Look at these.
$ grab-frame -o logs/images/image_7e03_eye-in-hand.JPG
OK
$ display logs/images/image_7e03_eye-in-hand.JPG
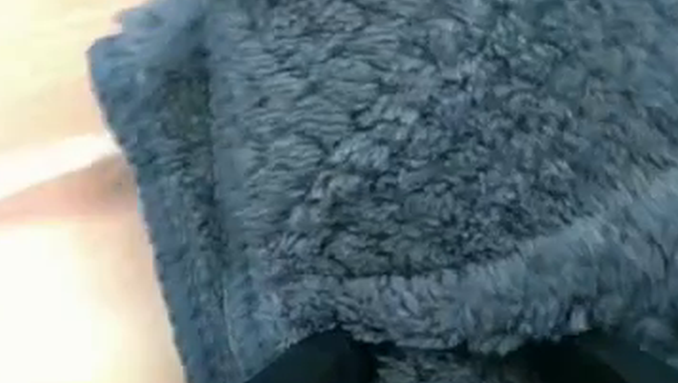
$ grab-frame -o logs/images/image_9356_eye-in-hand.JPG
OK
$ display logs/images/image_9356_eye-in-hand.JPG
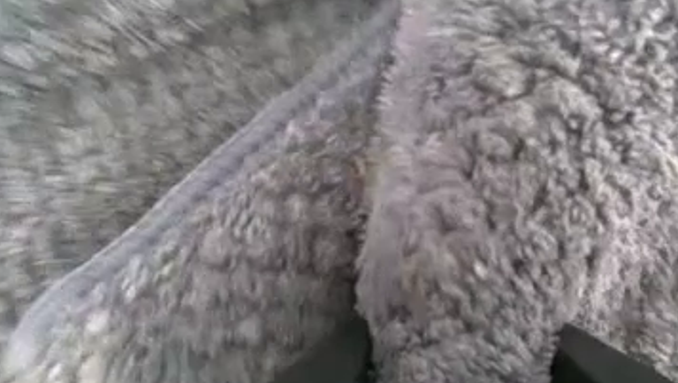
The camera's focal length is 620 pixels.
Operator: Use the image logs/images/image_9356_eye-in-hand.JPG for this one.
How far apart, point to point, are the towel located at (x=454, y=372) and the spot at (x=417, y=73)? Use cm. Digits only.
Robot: 4.9
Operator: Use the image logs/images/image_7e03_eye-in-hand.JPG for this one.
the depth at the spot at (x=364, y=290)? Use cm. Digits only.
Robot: 9.9
